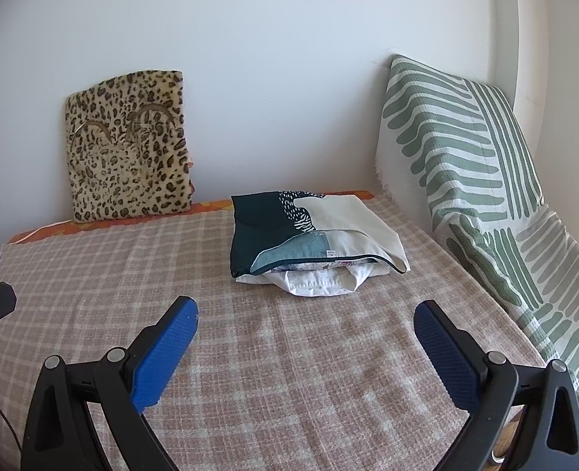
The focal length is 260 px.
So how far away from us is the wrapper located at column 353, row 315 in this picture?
I don't see any wrapper in this image.
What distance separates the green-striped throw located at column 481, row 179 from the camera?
Roughly 54.7 cm
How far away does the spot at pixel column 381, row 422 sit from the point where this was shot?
Roughly 20.9 cm
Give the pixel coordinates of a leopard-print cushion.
column 129, row 147
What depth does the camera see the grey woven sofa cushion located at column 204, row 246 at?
I don't see a grey woven sofa cushion.
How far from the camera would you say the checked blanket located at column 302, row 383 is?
Roughly 25.7 cm
